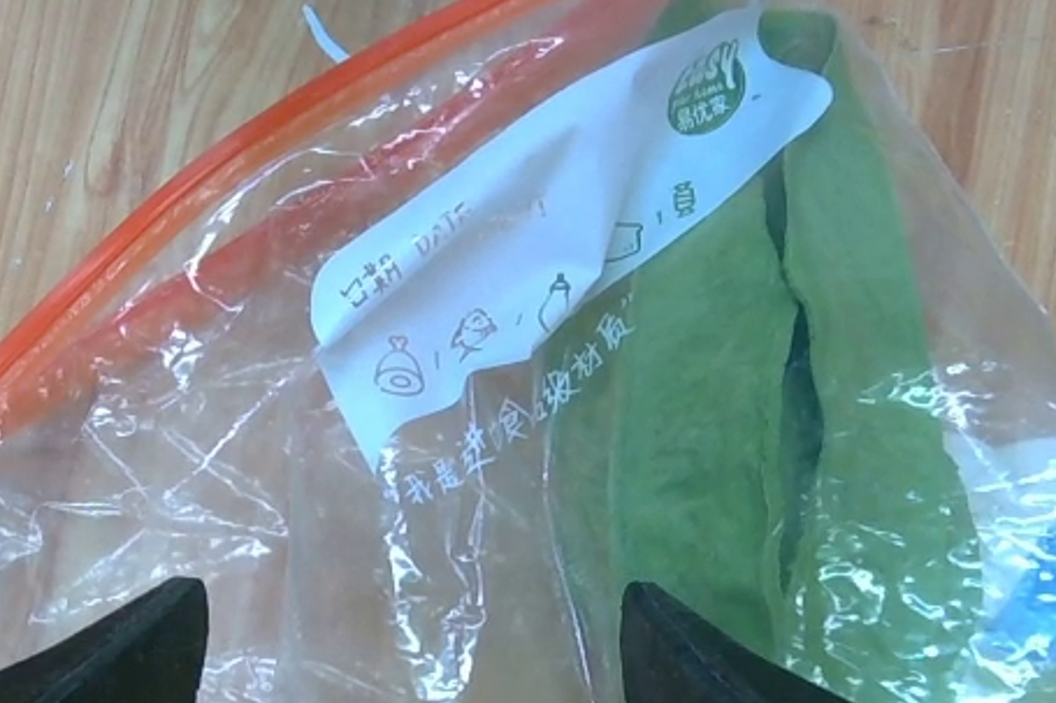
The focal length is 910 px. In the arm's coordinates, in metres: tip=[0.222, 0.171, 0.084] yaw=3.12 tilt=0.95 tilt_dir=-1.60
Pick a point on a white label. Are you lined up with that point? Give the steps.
White label: at (458, 284)
Where the gripper would land if lowered vertically: (420, 592)
Offset right in the image ≈ 0.009 m
Offset up in the image ≈ 0.063 m
Image right, in the arm's axes = (cos(yaw), sin(yaw)) = (cos(3.12), sin(3.12)) = (-1.000, 0.022)
Image up, in the arm's axes = (-sin(yaw), cos(yaw)) = (-0.022, -1.000)
Move = offset right × image right + offset up × image up = 0.009 × (-1.000, 0.022) + 0.063 × (-0.022, -1.000) = (-0.010, -0.063) m
Goal = tip + move = (0.222, 0.171) + (-0.010, -0.063) = (0.212, 0.108) m
Distance to move = √((-0.010)² + (-0.063)²) = 0.064 m
Lined up (within 0.02 m)? 0.064 ≥ 0.02, so no
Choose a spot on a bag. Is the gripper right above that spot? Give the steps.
Bag: at (597, 291)
Where the gripper would land if lowered vertically: (420, 592)
Offset right in the image ≈ 0.037 m
Offset up in the image ≈ 0.063 m
Image right, in the arm's axes = (cos(yaw), sin(yaw)) = (cos(3.12), sin(3.12)) = (-1.000, 0.022)
Image up, in the arm's axes = (-sin(yaw), cos(yaw)) = (-0.022, -1.000)
Move = offset right × image right + offset up × image up = 0.037 × (-1.000, 0.022) + 0.063 × (-0.022, -1.000) = (-0.038, -0.062) m
Goal = tip + move = (0.222, 0.171) + (-0.038, -0.062) = (0.184, 0.109) m
Distance to move = √((-0.038)² + (-0.062)²) = 0.073 m
Lined up (within 0.02 m)? 0.073 ≥ 0.02, so no
